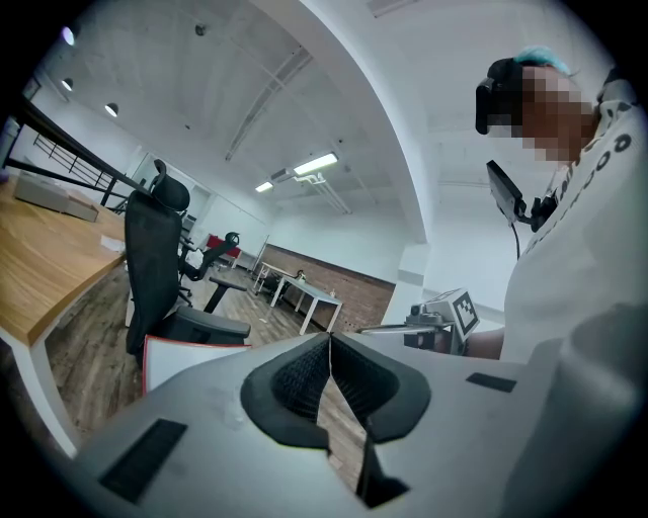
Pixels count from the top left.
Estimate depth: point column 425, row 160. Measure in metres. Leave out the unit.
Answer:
1.559
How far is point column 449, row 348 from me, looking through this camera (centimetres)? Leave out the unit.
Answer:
16.5
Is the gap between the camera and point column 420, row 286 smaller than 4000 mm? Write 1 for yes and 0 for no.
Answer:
1
